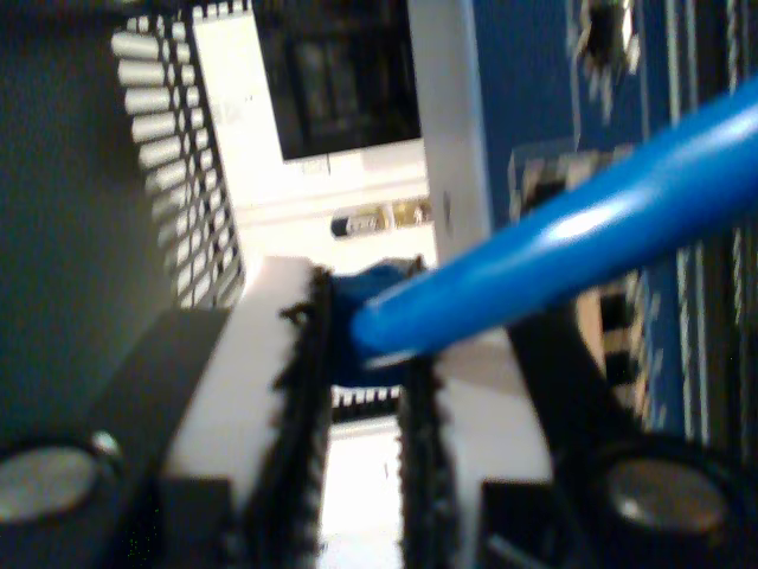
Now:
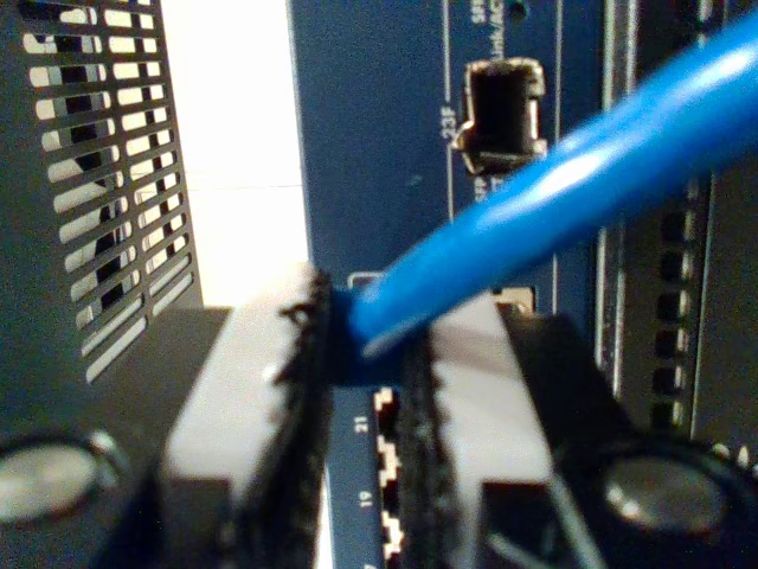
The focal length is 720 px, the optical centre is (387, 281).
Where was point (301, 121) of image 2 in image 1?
[472, 53]
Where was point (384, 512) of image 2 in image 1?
hidden
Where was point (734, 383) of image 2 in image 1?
out of view
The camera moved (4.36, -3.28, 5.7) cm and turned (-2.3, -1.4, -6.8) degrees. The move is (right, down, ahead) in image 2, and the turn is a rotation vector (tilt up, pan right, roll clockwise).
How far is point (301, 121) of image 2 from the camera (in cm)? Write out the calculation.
In image 1: (472, 53)
Lens distortion: small
With the camera's turn undone = (472, 53) rotated by (2.3, 1.4, 6.8) degrees = (520, 33)
Parallax in x = 520 − 301 = 219 px
Pixels from centre = 520 − 387 = 133 px
Depth = (focal length × move right − pixels from centre × move ahead) / parallax = (720 × 4.36 − 133 × 5.7) / 219 = (3139.2 − 758.1) / 219 = 2381.1 / 219 = 10.9 cm
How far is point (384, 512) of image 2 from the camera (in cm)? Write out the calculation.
In image 1: hidden, so can't triangulate
Depth ≈ 13.1 cm
